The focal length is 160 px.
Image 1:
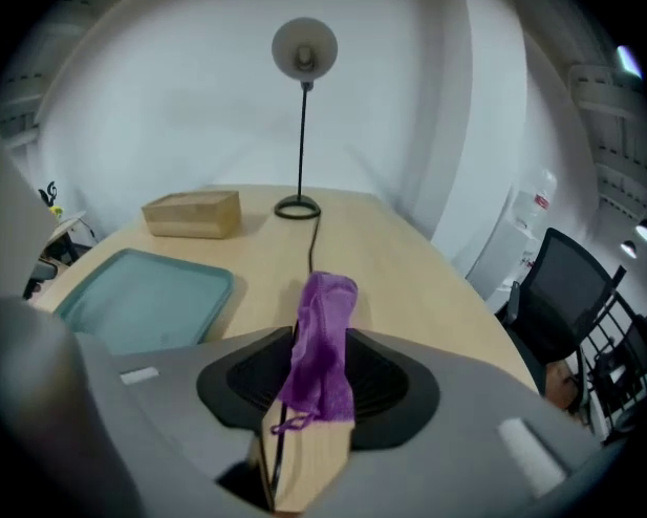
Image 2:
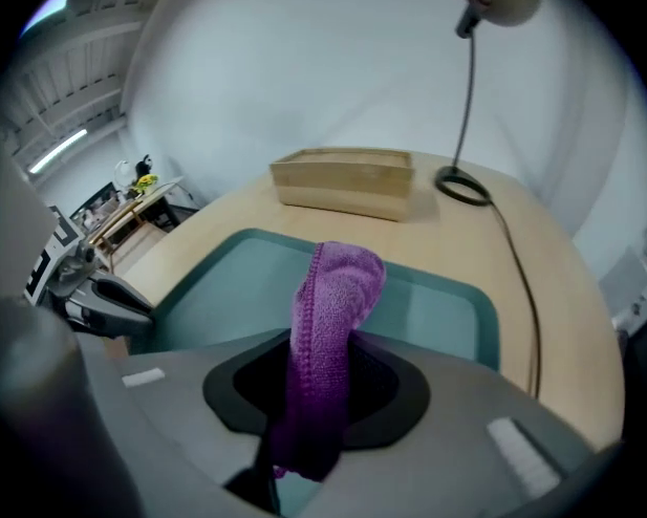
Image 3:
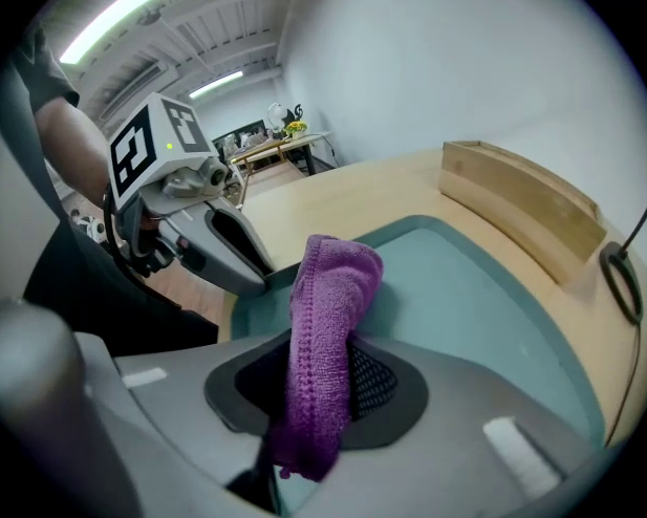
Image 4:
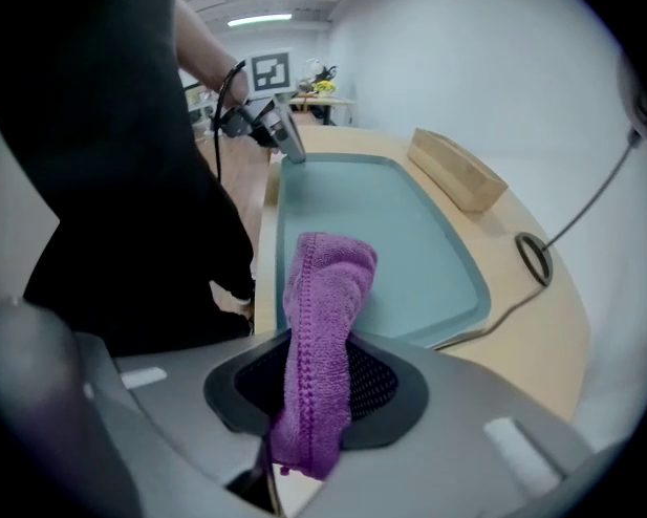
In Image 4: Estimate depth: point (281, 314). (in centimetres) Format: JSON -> {"result_cm": 12.7}
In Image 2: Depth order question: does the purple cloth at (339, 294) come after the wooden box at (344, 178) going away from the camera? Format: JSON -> {"result": false}
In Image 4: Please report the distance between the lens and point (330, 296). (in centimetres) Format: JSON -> {"result_cm": 9.5}
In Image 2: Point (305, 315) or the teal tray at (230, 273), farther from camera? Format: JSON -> {"result": "teal tray at (230, 273)"}
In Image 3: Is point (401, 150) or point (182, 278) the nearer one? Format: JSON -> {"result": "point (401, 150)"}
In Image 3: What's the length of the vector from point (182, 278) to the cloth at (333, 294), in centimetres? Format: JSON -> {"result_cm": 211.3}
